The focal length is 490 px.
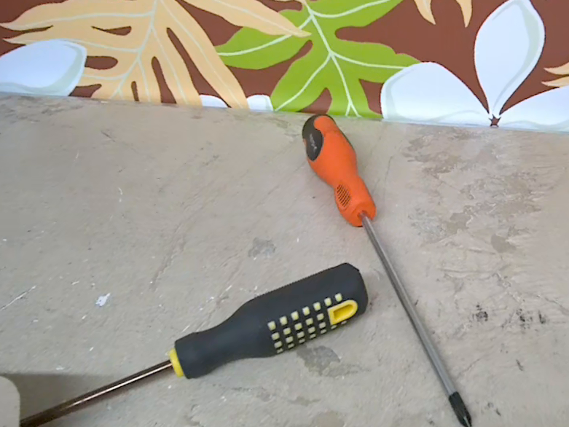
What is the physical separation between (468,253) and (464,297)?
4.0 cm

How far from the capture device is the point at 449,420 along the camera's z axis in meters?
0.213

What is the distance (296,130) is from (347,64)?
89mm

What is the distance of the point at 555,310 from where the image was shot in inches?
9.92

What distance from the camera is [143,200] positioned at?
14.90 inches

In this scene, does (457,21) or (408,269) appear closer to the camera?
(408,269)

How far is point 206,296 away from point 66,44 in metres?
0.344

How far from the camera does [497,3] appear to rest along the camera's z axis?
0.412 m

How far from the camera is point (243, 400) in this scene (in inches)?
9.47

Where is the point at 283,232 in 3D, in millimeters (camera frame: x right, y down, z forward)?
(3, 12, 335)

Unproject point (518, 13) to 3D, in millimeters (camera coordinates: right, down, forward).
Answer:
(209, -171, 410)

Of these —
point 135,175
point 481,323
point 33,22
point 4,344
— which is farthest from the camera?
point 33,22

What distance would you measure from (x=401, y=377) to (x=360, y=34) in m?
0.324

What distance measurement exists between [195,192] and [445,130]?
21.6 centimetres

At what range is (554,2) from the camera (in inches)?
15.60

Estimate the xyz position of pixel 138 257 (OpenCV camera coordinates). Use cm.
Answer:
(-8.0, 2.5, 33.1)

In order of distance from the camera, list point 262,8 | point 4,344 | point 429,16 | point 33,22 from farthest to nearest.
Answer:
point 33,22, point 262,8, point 429,16, point 4,344

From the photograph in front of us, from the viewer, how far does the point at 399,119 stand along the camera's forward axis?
1.625 ft

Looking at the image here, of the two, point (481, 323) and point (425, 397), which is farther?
point (481, 323)

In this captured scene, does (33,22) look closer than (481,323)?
No

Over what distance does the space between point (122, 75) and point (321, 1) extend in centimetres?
20.9

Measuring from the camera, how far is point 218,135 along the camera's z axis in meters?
0.447

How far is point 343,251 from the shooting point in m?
0.313
